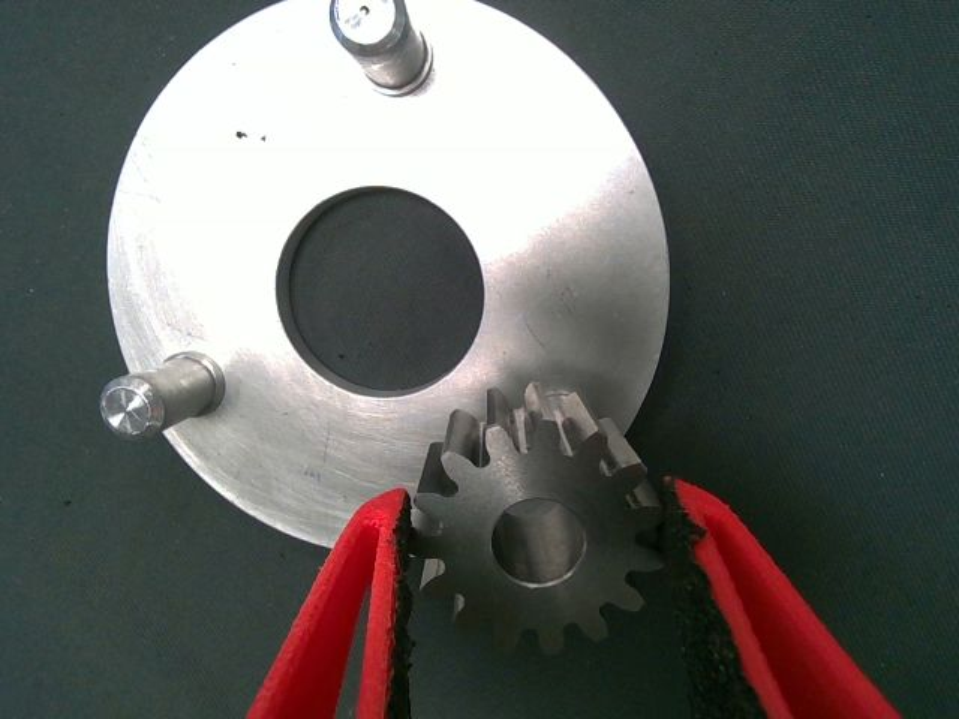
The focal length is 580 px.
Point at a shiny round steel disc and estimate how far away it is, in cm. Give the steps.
Pixel: (271, 126)
Endpoints: (122, 346), (633, 142)
Size in pixels = √((633 - 122)² + (346 - 142)²) = 550 px
Actual size ≈ 13.0 cm
Depth = focal length · actual size / size in pixels = 580 · 13.0 / 550 = 13.7 cm
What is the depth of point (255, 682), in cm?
16.5
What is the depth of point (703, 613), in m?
0.074
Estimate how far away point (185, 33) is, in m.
0.134
